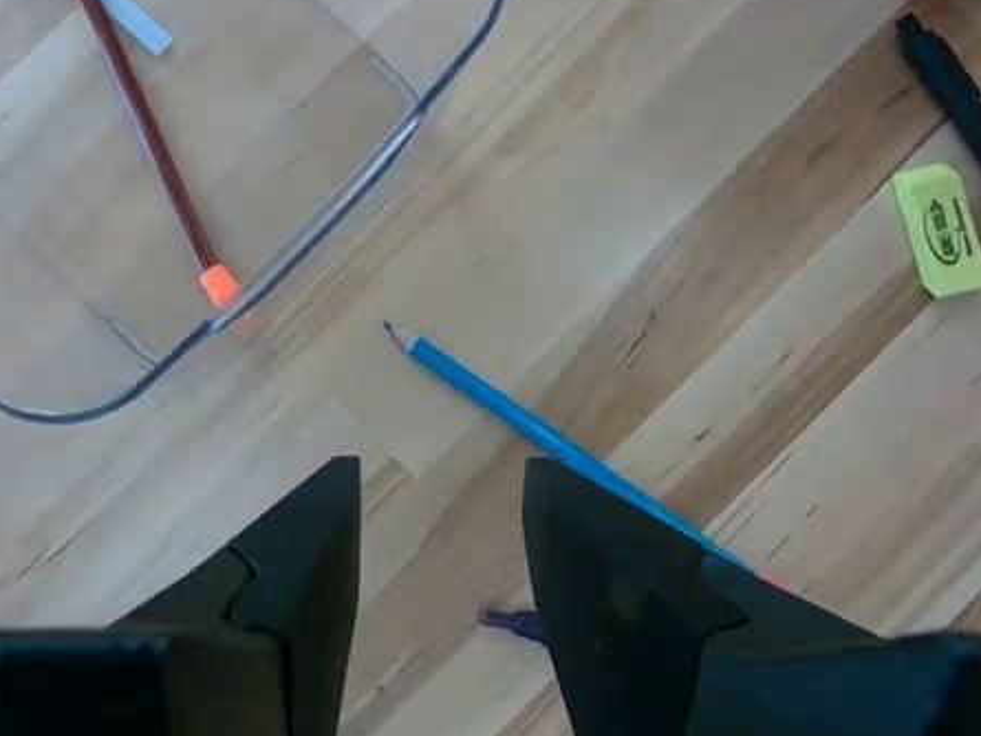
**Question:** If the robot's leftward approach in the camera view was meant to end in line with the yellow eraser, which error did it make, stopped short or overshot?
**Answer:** overshot

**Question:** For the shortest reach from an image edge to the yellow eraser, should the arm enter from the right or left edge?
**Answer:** right

